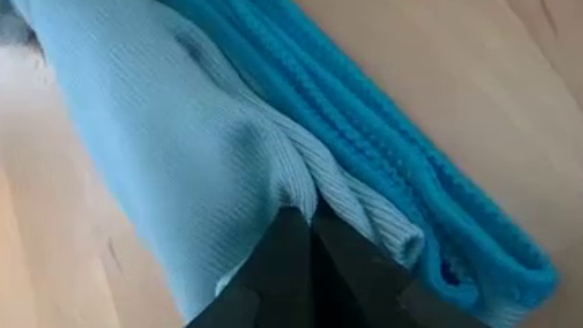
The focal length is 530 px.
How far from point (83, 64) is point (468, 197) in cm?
9.7

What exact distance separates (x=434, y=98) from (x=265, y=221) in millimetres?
42

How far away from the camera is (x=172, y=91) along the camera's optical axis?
0.12 metres

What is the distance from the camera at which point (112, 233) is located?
172 mm

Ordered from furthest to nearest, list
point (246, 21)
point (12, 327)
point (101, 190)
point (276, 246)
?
1. point (12, 327)
2. point (101, 190)
3. point (246, 21)
4. point (276, 246)

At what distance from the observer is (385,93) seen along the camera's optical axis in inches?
4.43

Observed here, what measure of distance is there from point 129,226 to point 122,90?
57mm

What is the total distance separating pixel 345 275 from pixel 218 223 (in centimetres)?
4.2

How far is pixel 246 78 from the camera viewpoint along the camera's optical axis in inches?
5.01

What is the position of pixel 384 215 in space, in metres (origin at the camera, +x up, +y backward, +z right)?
(-0.010, -0.103, 0.018)

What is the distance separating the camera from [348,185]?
0.352ft

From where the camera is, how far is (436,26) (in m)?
0.11

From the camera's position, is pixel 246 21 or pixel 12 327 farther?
pixel 12 327

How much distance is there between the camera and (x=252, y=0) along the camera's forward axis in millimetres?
130

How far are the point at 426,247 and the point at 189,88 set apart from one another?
0.06m

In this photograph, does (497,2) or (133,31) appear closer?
(497,2)

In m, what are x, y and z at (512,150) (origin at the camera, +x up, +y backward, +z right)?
(0.003, -0.098, 0.040)

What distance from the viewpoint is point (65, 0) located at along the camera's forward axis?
13.8 centimetres

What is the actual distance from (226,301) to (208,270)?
1.81 inches

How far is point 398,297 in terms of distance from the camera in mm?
70

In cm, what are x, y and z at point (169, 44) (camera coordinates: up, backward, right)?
(2.9, -12.7, -3.0)

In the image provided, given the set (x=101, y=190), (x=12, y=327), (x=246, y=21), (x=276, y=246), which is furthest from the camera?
(x=12, y=327)

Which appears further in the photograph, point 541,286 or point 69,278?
point 69,278
